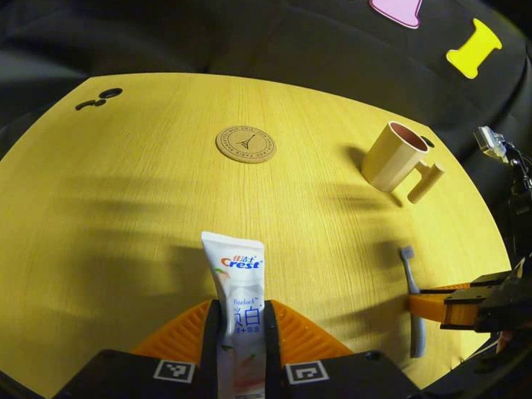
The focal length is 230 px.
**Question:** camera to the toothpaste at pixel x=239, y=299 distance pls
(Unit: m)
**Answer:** roughly 0.119 m

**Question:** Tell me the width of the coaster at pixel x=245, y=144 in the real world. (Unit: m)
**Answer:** roughly 0.093 m

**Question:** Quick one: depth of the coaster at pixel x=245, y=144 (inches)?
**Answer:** roughly 13.3 in

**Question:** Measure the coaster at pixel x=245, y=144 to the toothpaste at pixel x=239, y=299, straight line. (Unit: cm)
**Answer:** roughly 27.2 cm

